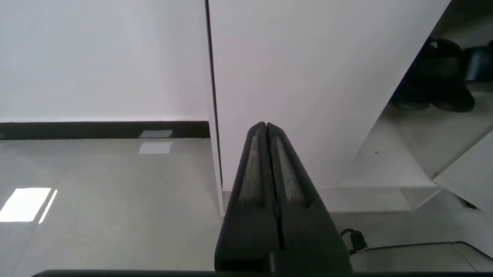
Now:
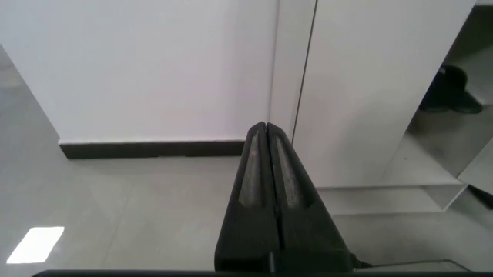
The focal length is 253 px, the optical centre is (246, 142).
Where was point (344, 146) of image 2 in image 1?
[292, 141]
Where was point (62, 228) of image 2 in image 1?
out of view
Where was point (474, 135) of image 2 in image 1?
[454, 132]
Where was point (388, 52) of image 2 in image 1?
[331, 23]
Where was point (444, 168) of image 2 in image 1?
[419, 167]
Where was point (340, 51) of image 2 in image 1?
[265, 20]
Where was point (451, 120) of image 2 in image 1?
[432, 112]
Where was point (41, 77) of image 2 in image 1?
out of view
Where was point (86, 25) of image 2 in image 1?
out of view
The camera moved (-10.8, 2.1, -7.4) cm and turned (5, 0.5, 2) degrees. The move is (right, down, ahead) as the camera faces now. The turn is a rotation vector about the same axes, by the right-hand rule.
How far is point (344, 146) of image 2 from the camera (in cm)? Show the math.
In image 1: (292, 141)
Lens distortion: small
Corrected for the turn = (292, 141) rotated by (-5, -0.5, -2) degrees = (290, 162)
Parallax in x = 290 - 344 = -54 px
Pixels from centre = 290 - 246 = 44 px
Depth = (focal length * move right - pixels from centre * move ahead) / parallax = (253 * (-10.8) - 44 * (-7.4)) / (-54) = (-2732.4 - (-325.6)) / (-54) = -2406.8 / (-54) = 44.6 cm
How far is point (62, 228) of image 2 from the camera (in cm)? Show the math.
In image 1: out of view, so can't triangulate
Estimated depth: about 51.4 cm
